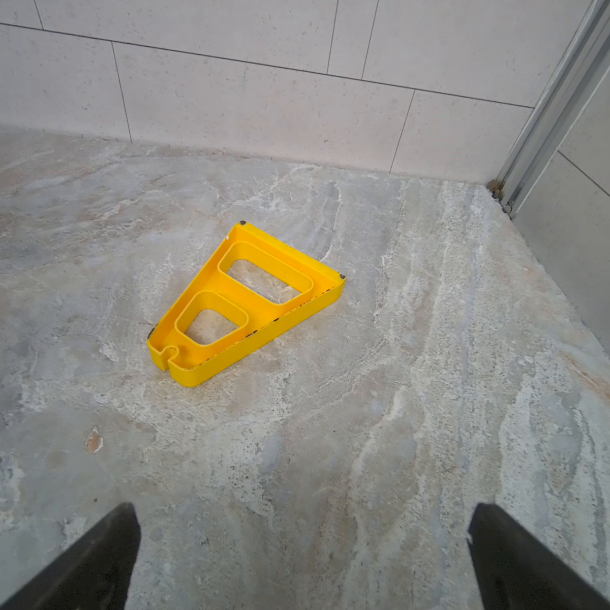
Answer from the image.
Would the gripper have to move left or right to meet the yellow plastic triangle? left
Would moving the gripper 10 in in its pointing direction leave it still before the yellow plastic triangle? no
